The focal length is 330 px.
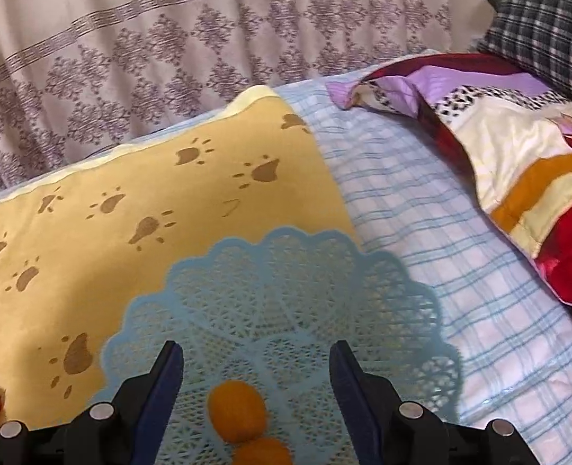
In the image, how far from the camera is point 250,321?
0.240 m

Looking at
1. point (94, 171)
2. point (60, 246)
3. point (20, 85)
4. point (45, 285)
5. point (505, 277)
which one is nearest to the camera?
point (505, 277)

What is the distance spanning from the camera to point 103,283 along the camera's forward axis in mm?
302

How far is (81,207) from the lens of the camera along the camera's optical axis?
0.427m

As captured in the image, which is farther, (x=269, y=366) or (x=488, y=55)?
(x=488, y=55)

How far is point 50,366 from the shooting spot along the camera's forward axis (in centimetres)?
23.1

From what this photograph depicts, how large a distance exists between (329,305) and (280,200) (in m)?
0.148

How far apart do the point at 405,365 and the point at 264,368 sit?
0.098 meters

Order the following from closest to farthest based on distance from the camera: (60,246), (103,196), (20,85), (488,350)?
(488,350) → (60,246) → (103,196) → (20,85)

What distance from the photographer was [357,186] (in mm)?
354

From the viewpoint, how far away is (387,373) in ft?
0.593

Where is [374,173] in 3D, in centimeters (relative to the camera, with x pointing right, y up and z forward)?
(10.4, 7.0, 36.9)

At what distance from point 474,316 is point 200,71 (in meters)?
0.853

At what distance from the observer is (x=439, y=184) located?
0.337m

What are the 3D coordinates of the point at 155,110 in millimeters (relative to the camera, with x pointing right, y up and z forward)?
(-366, 362, 842)

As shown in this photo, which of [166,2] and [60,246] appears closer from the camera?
[60,246]

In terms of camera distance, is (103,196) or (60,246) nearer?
(60,246)

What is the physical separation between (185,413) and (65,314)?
0.190 metres

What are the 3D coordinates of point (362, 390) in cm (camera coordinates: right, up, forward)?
(2.3, -4.5, 8.5)

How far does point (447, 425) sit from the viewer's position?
0.071 meters

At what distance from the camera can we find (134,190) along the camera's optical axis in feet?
1.405

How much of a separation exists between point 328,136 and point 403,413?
42.8cm

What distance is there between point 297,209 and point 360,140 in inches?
7.06
